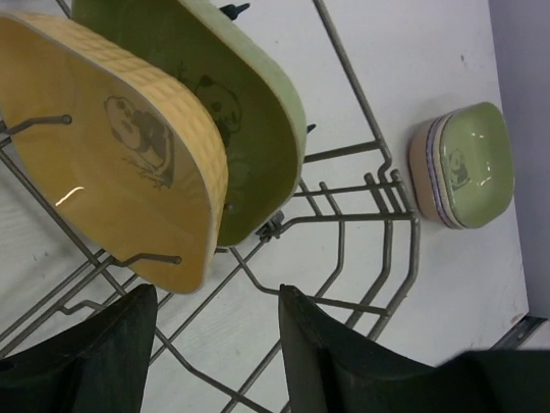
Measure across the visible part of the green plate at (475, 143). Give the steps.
True size ≈ 14.8 cm
Edges: (466, 108), (489, 221)
Size in the image = √((489 − 466)² + (221 − 108)²) = 115 px
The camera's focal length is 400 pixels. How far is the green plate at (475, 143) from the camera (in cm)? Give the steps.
Distance from the camera = focal length × true size / size in the image = 400 × 14.8 / 115 = 51.5 cm
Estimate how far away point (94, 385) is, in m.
0.084
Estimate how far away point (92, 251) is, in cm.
27.8
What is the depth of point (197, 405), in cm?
33.8
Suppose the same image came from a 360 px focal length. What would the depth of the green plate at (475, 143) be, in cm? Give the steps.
Distance from the camera = focal length × true size / size in the image = 360 × 14.8 / 115 = 46.3 cm
